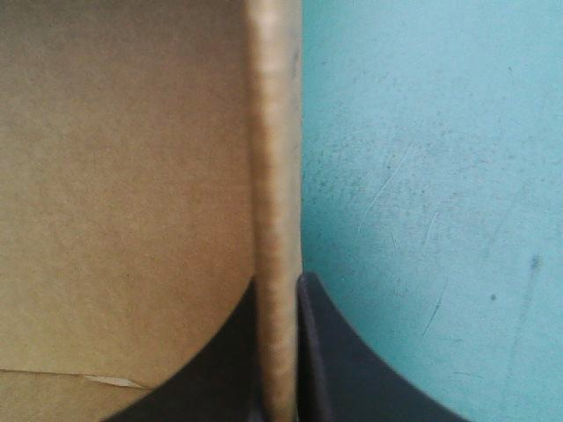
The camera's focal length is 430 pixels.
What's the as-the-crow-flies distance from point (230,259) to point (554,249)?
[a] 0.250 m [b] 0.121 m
[a]

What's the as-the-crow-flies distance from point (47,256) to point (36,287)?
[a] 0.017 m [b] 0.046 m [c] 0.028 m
[a]

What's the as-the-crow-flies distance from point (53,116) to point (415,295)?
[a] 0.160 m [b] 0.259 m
[b]

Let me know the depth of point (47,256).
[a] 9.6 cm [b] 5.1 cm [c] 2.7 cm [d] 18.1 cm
[d]

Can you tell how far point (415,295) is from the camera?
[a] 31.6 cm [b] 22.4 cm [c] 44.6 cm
[a]

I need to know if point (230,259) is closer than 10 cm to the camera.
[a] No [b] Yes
[a]

